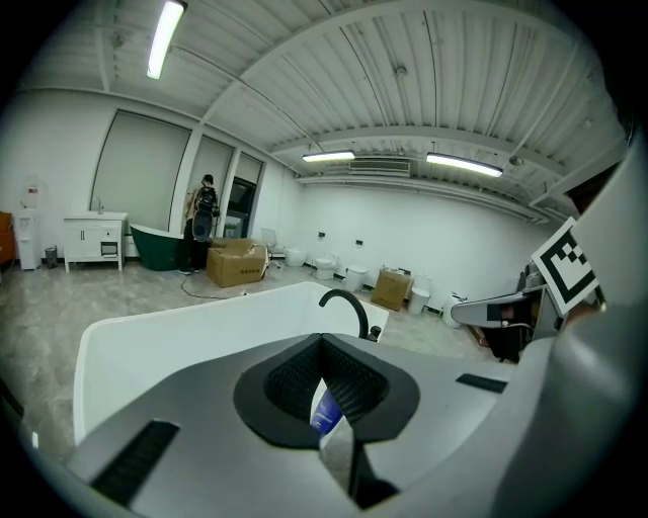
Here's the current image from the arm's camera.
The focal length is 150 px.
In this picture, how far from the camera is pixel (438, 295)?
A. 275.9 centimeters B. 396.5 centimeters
A
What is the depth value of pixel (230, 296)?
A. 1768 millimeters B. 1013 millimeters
A
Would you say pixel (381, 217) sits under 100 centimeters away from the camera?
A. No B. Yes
A
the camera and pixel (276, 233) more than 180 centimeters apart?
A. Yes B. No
A
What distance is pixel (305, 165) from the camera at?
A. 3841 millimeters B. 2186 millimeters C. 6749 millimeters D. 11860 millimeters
A
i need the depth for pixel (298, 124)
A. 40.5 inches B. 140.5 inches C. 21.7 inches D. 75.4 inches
D
